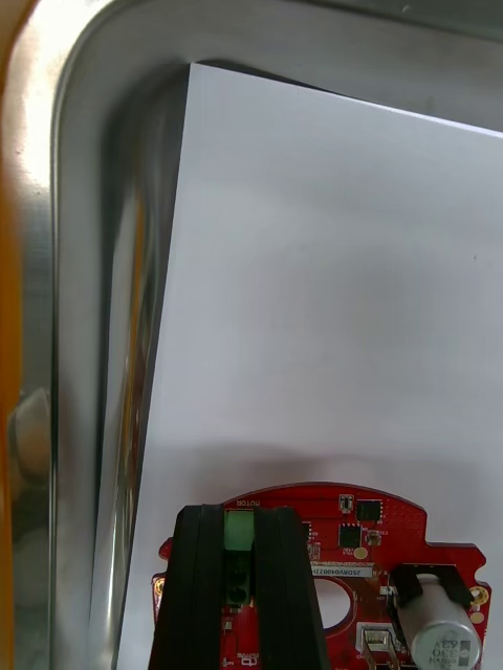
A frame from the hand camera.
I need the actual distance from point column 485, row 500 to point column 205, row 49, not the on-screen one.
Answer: roughly 15 centimetres
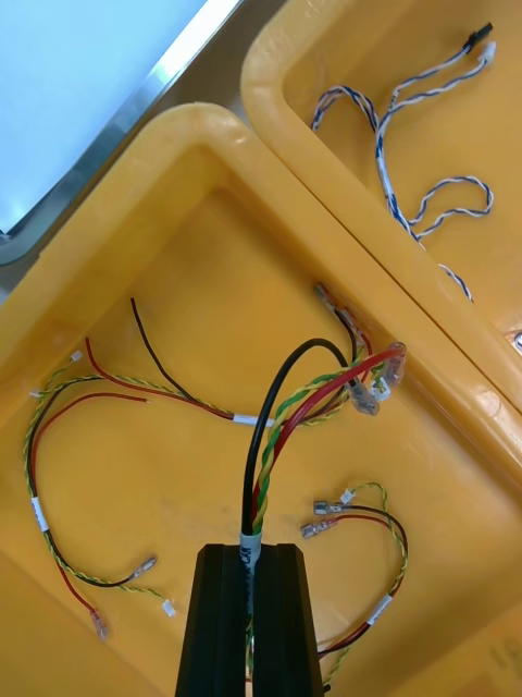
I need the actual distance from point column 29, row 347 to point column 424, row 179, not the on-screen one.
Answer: roughly 21 centimetres
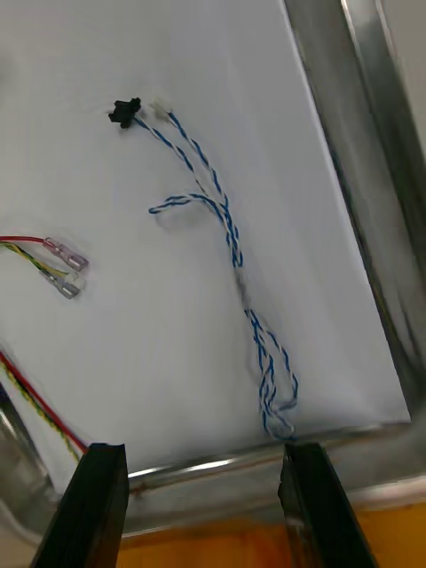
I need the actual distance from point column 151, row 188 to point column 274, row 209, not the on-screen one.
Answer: roughly 6 centimetres
